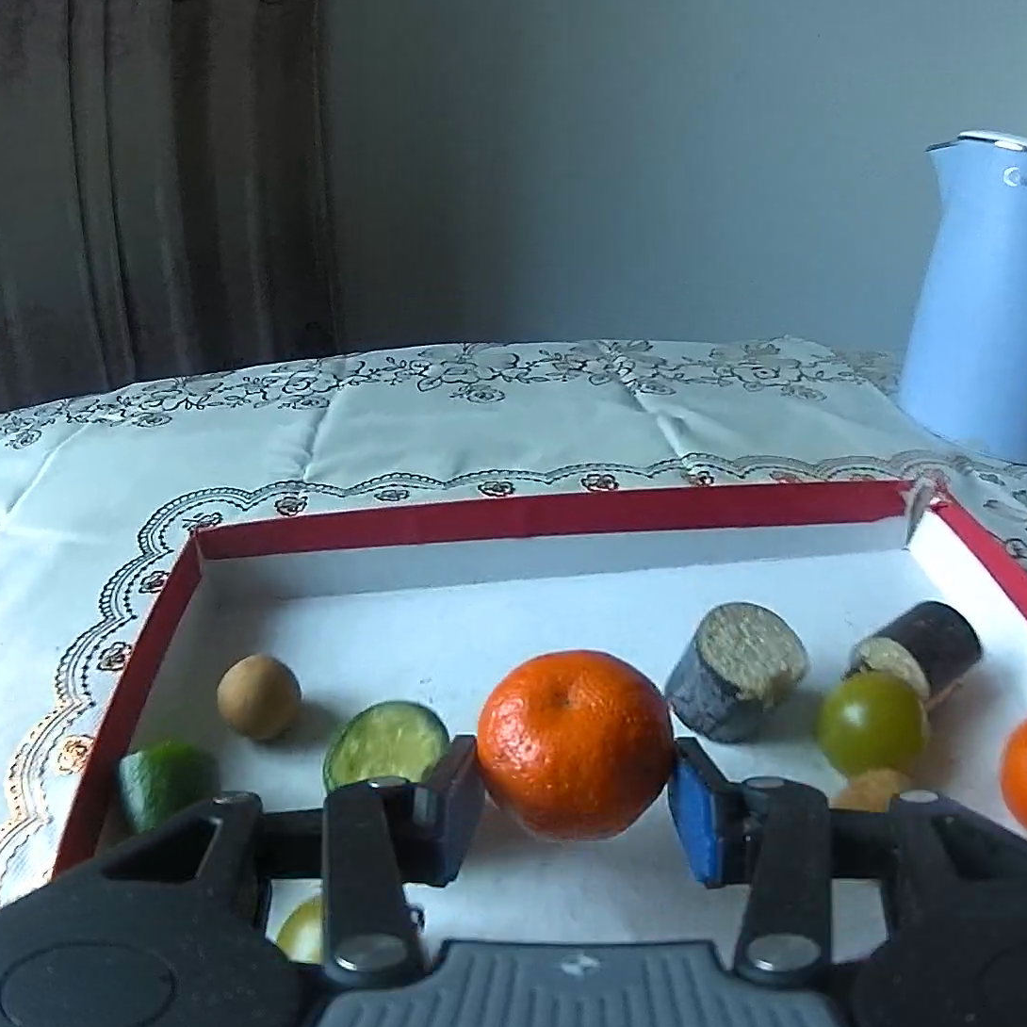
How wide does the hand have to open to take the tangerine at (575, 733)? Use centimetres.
3.9
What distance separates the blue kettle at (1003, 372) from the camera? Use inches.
16.0
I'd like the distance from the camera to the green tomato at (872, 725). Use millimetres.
186
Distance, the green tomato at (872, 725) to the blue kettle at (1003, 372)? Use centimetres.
35.6
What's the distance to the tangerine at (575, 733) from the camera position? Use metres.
0.132
